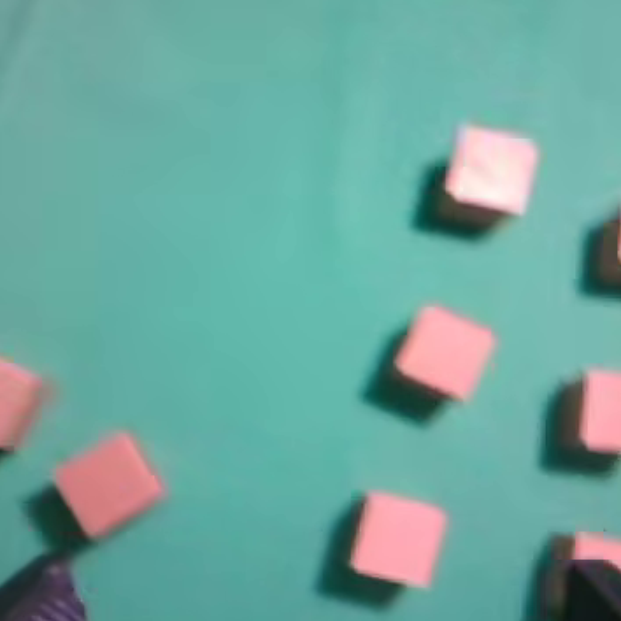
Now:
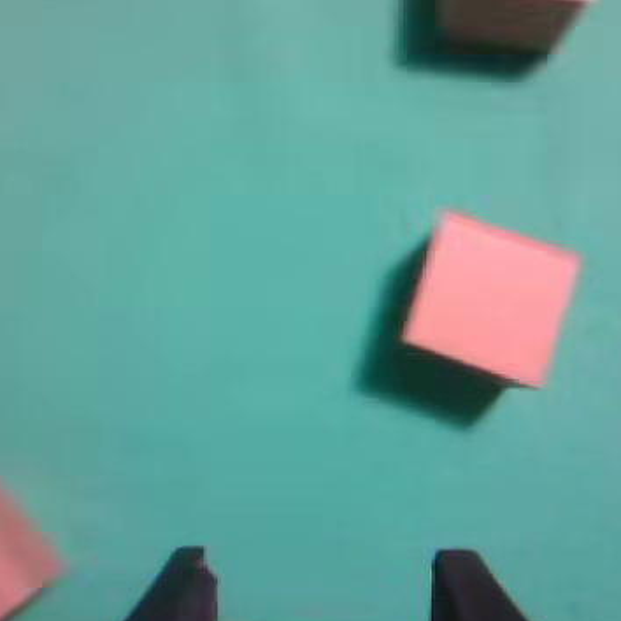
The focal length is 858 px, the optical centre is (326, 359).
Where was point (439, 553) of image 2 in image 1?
on the gripper
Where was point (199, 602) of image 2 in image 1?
on the gripper
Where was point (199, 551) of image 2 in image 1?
on the gripper
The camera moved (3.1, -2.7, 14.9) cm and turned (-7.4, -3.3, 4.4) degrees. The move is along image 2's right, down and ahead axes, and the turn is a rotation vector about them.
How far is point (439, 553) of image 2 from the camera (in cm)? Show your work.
In image 1: it moves with the camera, so can't triangulate
Depth: about 11.6 cm
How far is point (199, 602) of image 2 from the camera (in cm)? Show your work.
In image 1: it moves with the camera, so can't triangulate
Depth: about 10.3 cm
